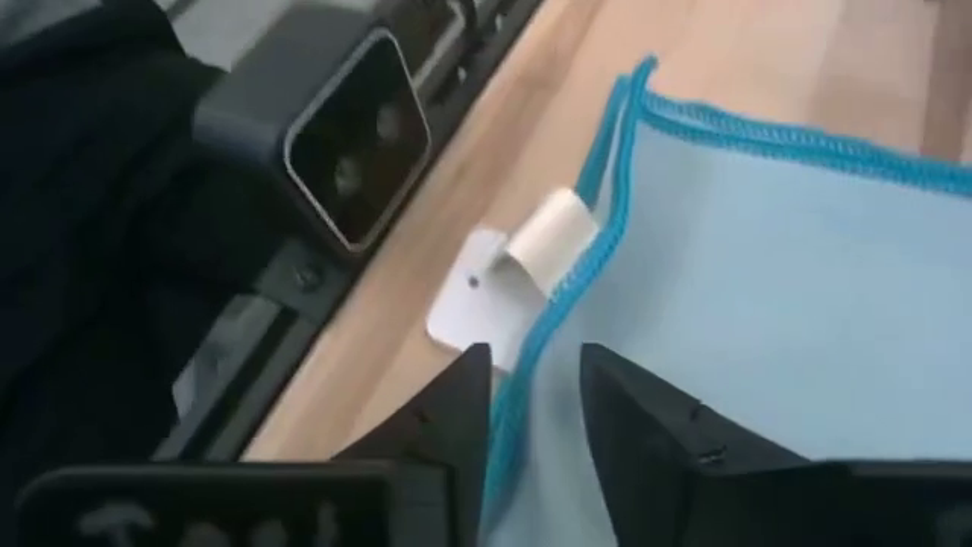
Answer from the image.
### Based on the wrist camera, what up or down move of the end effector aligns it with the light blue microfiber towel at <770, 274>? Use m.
up 0.009 meters

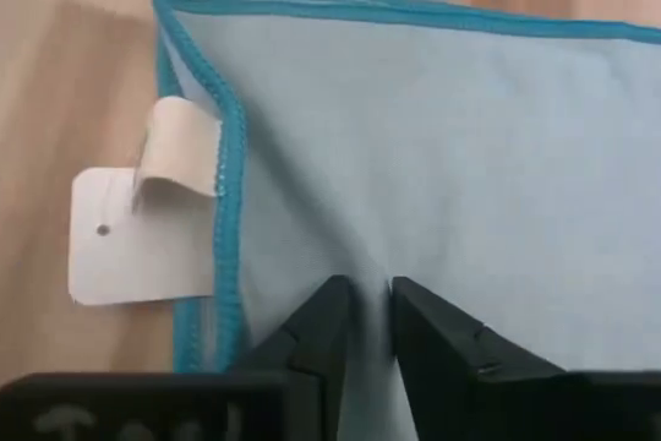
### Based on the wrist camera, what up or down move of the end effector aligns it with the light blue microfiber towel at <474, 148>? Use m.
up 0.032 meters

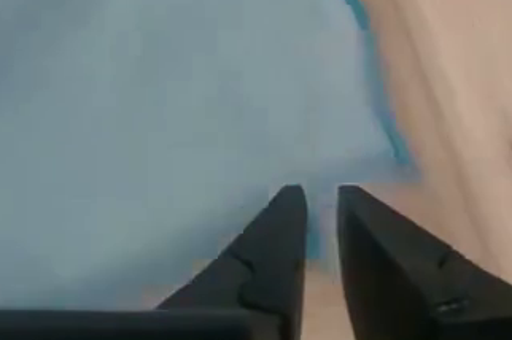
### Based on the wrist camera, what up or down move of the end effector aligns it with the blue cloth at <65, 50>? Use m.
up 0.017 meters

